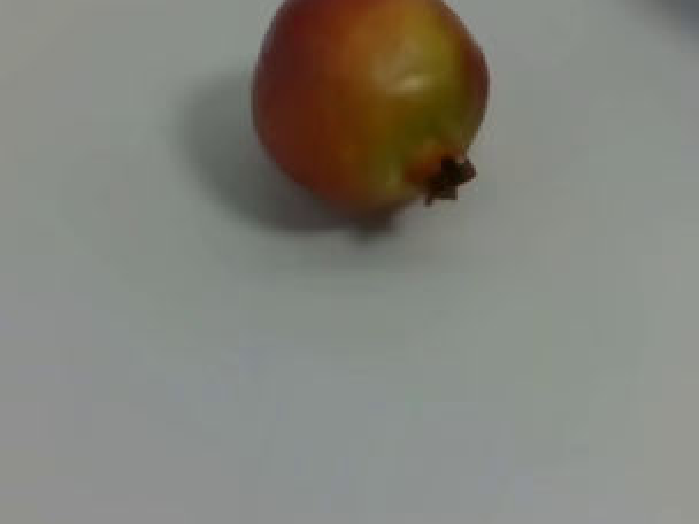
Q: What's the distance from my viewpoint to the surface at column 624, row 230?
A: 413 mm
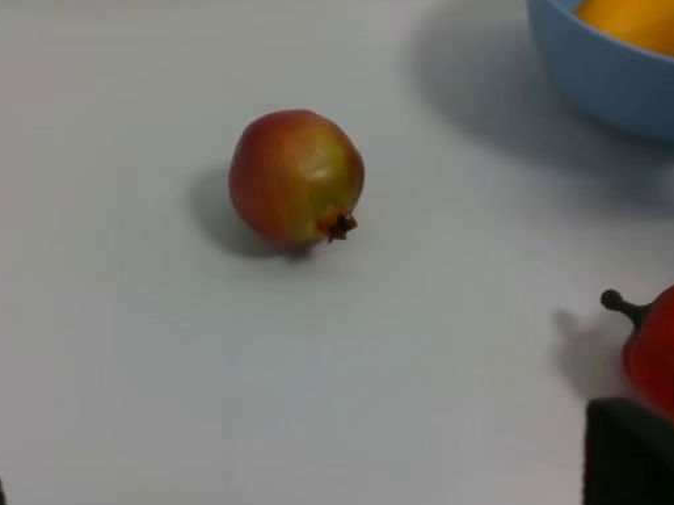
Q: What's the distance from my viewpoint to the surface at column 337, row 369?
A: 371 mm
